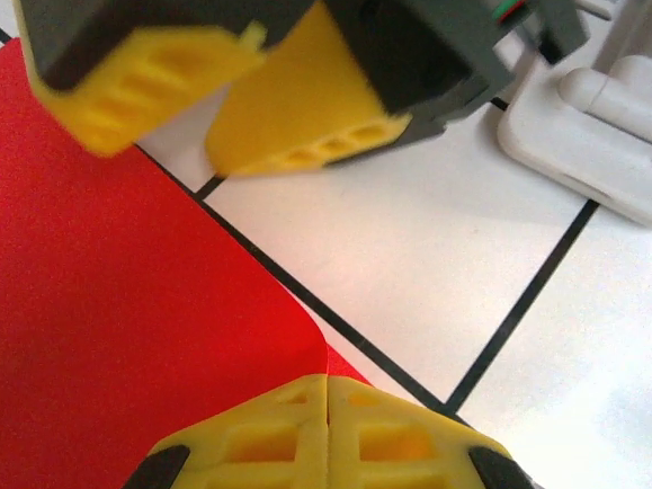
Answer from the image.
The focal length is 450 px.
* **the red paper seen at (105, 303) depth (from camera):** 13.1 centimeters
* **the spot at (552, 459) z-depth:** 12.1 centimeters
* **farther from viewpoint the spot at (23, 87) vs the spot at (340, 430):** the spot at (23, 87)
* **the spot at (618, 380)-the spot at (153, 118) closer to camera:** the spot at (153, 118)
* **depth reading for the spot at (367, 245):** 14.1 centimeters
